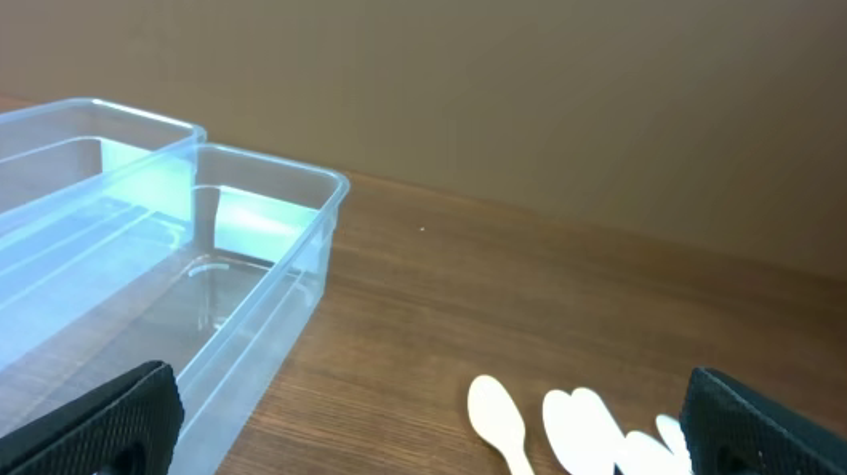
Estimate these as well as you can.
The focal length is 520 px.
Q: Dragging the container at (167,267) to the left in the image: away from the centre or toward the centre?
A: away from the centre
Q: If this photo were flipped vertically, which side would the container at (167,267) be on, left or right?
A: left
